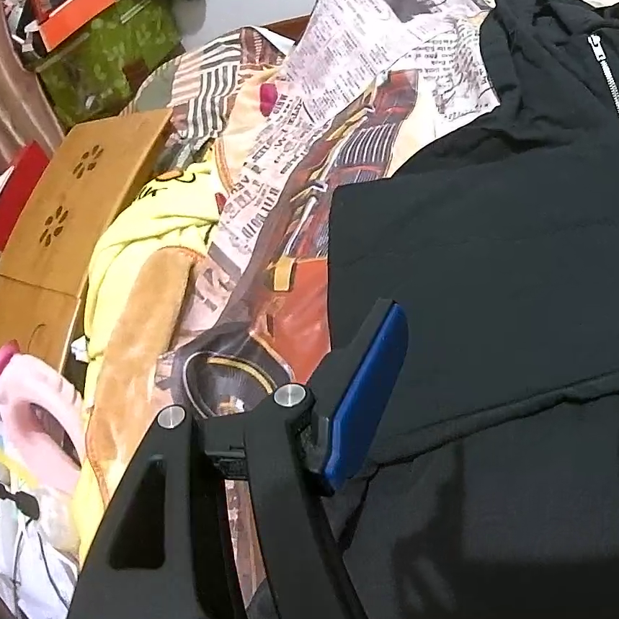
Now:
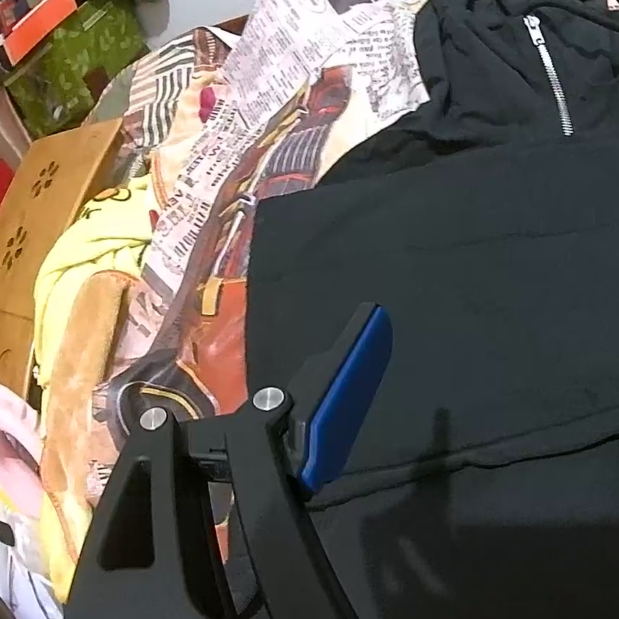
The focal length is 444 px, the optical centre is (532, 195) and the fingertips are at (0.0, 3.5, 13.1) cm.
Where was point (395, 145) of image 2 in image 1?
[474, 141]
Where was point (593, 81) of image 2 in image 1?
out of view
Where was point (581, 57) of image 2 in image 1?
out of view
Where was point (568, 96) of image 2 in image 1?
out of view
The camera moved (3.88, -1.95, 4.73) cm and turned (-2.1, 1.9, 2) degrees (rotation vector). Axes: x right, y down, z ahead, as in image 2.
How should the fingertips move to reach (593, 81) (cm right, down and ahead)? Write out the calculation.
Match in image 1: out of view, so can't triangulate
Depth by eye ≈ 30.8 cm
Right of the camera ≈ 4.4 cm
Down from the camera ≈ -8.1 cm
From the fingertips = (right, down, depth) - fingertips = (4.4, -8.1, 30.8) - (0.0, 3.5, 13.1) = (4.4, -11.6, 17.7) cm
Between the fingers? no
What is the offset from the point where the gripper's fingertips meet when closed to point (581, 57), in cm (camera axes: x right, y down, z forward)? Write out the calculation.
Match in image 1: out of view, so can't triangulate
Depth by eye ≈ 31.7 cm
Right of the camera ≈ 3.6 cm
Down from the camera ≈ -10.2 cm
From the fingertips = (right, down, depth) - fingertips = (3.6, -10.2, 31.7) - (0.0, 3.5, 13.1) = (3.6, -13.7, 18.6) cm
Between the fingers? no
